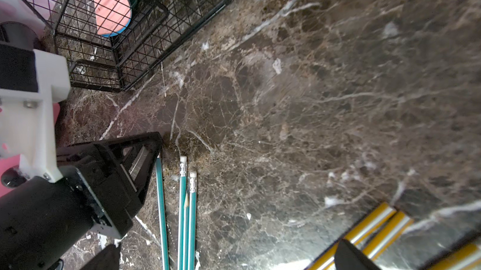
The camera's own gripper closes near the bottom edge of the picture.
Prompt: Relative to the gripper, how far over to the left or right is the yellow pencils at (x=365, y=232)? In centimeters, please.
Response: 9.1 centimeters right, approximately.

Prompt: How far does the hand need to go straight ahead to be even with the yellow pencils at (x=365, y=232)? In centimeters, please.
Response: 3.0 centimeters in the pointing direction.

